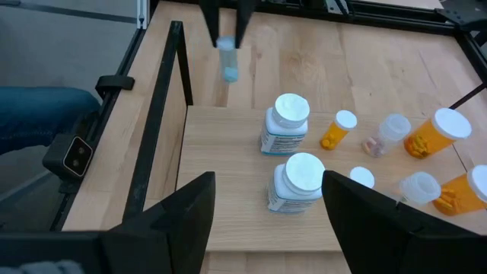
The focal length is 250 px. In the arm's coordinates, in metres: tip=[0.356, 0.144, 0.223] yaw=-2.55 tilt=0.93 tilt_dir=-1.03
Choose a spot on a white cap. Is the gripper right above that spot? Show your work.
White cap: pixel (452, 125)
Where the gripper would land: (244, 248)
Offset right in the image: about 0.255 m
Offset up in the image: about 0.132 m
Image right, in the arm's axes = (cos(yaw), sin(yaw)) = (cos(-2.55), sin(-2.55)) = (-0.830, -0.558)
Image up, in the arm's axes = (-sin(yaw), cos(yaw)) = (0.558, -0.830)
Move = offset right * image right + offset up * image up = 0.255 * (-0.830, -0.558) + 0.132 * (0.558, -0.830) = (-0.138, -0.252) m
Target = tip + move = (0.356, 0.144) + (-0.138, -0.252) = (0.218, -0.108) m
Length of the move = sqrt((-0.138)^2 + (-0.252)^2) = 0.287 m
Lined up (within 0.02 m)? 0.287 >= 0.02, so no
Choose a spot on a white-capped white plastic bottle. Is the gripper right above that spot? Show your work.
White-capped white plastic bottle: pixel (394, 128)
Where the gripper would land: (244, 248)
Offset right in the image: about 0.181 m
Offset up in the image: about 0.128 m
Image right, in the arm's axes = (cos(yaw), sin(yaw)) = (cos(-2.55), sin(-2.55)) = (-0.830, -0.558)
Image up, in the arm's axes = (-sin(yaw), cos(yaw)) = (0.558, -0.830)
Move = offset right * image right + offset up * image up = 0.181 * (-0.830, -0.558) + 0.128 * (0.558, -0.830) = (-0.079, -0.207) m
Target = tip + move = (0.356, 0.144) + (-0.079, -0.207) = (0.277, -0.063) m
Length of the move = sqrt((-0.079)^2 + (-0.207)^2) = 0.222 m
Lined up (within 0.02 m)? 0.222 >= 0.02, so no
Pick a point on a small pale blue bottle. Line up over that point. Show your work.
Small pale blue bottle: pixel (225, 42)
Where the gripper would land: (244, 248)
Offset right in the image: about -0.029 m
Offset up in the image: about 0.228 m
Image right, in the arm's axes = (cos(yaw), sin(yaw)) = (cos(-2.55), sin(-2.55)) = (-0.830, -0.558)
Image up, in the arm's axes = (-sin(yaw), cos(yaw)) = (0.558, -0.830)
Move = offset right * image right + offset up * image up = -0.029 * (-0.830, -0.558) + 0.228 * (0.558, -0.830) = (0.151, -0.173) m
Target = tip + move = (0.356, 0.144) + (0.151, -0.173) = (0.507, -0.029) m
Length of the move = sqrt(0.151^2 + (-0.173)^2) = 0.230 m
Lined up already (within 0.02 m)? 0.230 >= 0.02, so no
